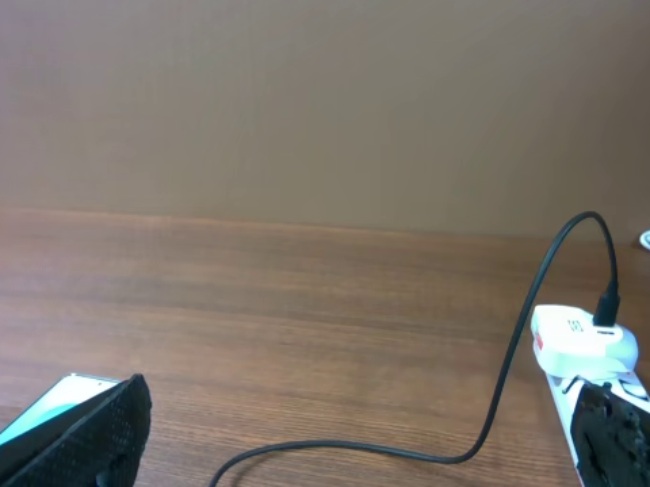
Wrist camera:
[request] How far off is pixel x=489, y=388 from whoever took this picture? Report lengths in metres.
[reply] 0.347 metres
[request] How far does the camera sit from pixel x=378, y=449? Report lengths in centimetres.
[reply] 30.0 centimetres
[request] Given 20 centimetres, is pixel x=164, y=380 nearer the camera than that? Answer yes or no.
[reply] no
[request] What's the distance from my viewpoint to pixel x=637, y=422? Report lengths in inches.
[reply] 2.8 inches
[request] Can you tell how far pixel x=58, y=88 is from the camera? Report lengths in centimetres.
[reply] 64.3 centimetres
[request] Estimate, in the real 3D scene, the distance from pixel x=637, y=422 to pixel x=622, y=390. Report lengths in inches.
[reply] 11.8 inches
